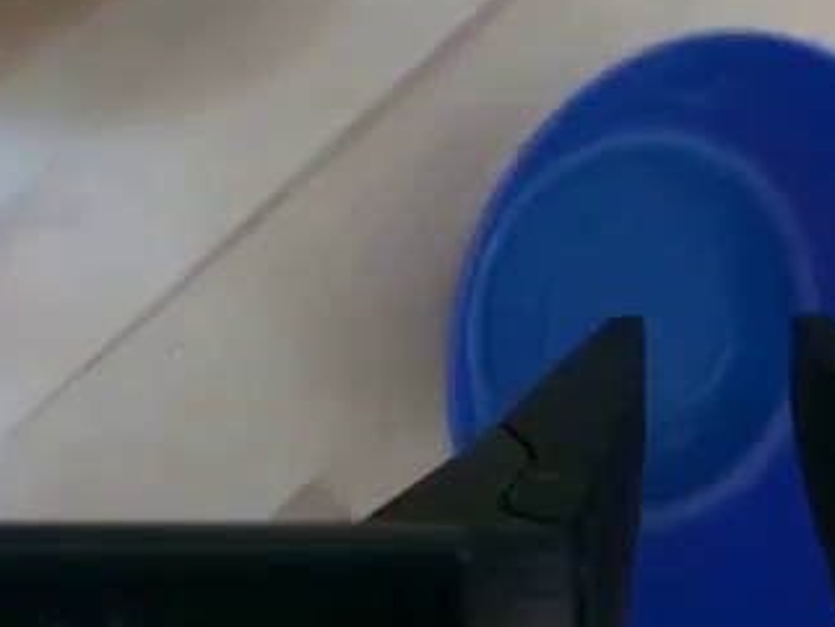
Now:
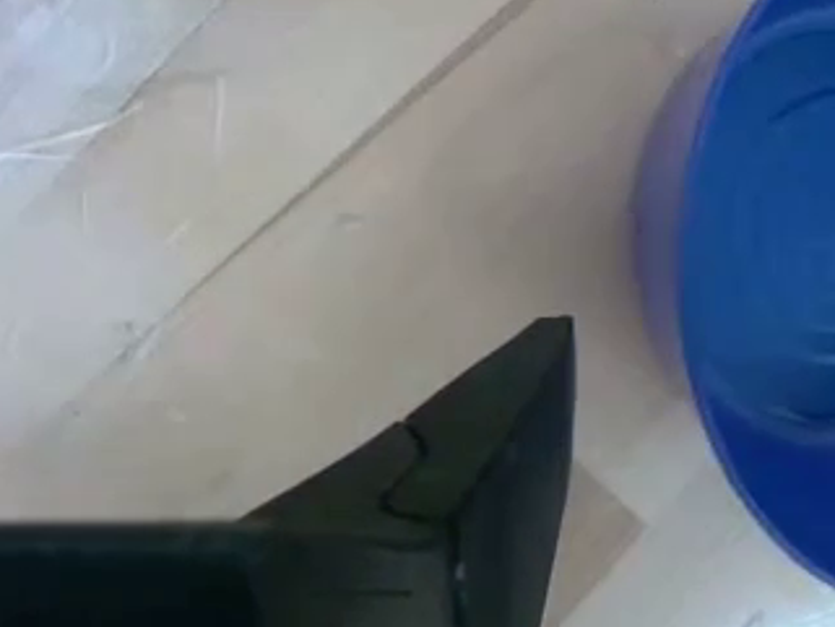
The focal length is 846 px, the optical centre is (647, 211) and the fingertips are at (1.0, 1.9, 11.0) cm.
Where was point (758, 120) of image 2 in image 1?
[570, 231]
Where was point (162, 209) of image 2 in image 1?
out of view
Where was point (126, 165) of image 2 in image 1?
out of view
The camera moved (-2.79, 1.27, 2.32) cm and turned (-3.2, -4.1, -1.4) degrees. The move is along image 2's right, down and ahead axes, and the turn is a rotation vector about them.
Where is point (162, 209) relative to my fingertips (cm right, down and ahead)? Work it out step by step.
Same point in image 1: out of view, so can't triangulate
Estimated depth ≈ 13.2 cm
Right of the camera = (x − centre x) × depth / focal length = (162 − 647) × 13.2 / 846 = -7.6 cm
Down from the camera = (y − centre y) × depth / focal length = (209 − 211) × 13.2 / 846 = 0.0 cm
Offset = (right, down, depth) − fingertips = (-7.6, 0.0, 13.2) − (1.0, 1.9, 11.0) = (-8.6, -1.9, 2.2) cm
Is that point where the fingertips would close? no
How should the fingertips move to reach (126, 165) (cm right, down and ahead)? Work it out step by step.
Same point in image 1: out of view, so can't triangulate
Estimated depth ≈ 13.0 cm
Right of the camera = (x − centre x) × depth / focal length = (126 − 647) × 13.0 / 846 = -8.0 cm
Down from the camera = (y − centre y) × depth / focal length = (165 − 211) × 13.0 / 846 = -0.7 cm
Offset = (right, down, depth) − fingertips = (-8.0, -0.7, 13.0) − (1.0, 1.9, 11.0) = (-9.0, -2.6, 2.0) cm
Is that point where the fingertips would close? no
